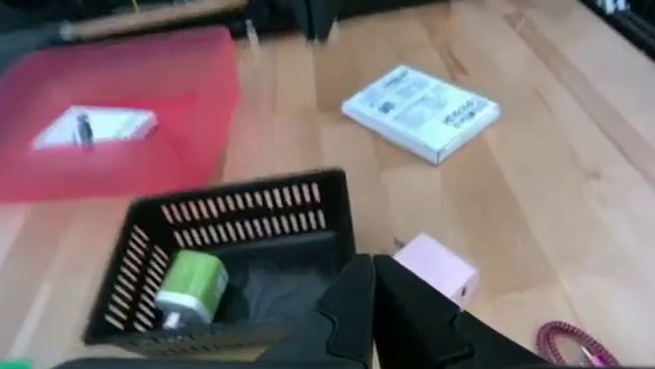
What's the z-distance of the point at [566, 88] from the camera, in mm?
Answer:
409mm
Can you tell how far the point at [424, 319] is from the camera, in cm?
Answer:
7.1cm
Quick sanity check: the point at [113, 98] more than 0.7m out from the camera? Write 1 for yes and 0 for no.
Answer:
0
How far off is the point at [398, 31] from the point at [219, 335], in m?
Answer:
0.440m
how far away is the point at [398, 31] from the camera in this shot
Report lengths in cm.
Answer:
54.4cm
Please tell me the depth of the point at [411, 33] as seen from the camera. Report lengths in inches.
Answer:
21.0in
